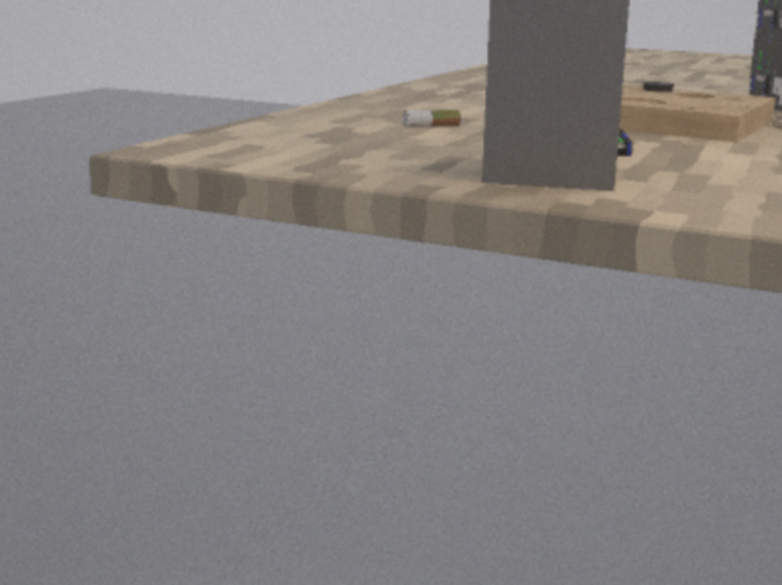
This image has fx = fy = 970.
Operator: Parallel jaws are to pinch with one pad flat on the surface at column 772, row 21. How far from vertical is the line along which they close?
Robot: 90 degrees.
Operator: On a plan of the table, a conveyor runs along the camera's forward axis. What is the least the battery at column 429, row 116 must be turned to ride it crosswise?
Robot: 18 degrees.
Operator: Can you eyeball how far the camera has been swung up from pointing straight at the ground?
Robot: 71 degrees.
